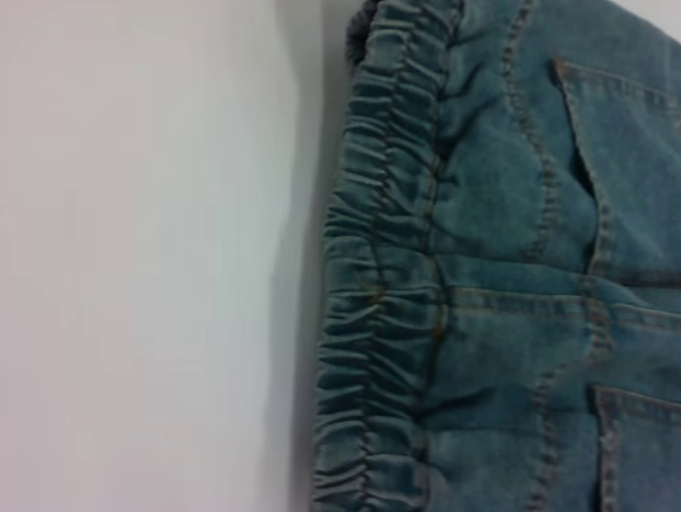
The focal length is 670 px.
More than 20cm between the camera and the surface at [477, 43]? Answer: yes
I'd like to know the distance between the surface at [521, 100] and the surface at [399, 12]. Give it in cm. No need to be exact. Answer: Roughly 8cm in a straight line.
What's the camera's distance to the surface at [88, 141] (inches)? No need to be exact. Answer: Estimated at 8in.
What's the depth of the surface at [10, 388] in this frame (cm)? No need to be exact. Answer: Looks like 18cm.
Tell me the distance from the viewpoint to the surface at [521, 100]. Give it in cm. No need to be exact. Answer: I'd say 31cm.
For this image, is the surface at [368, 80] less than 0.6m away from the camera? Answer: yes
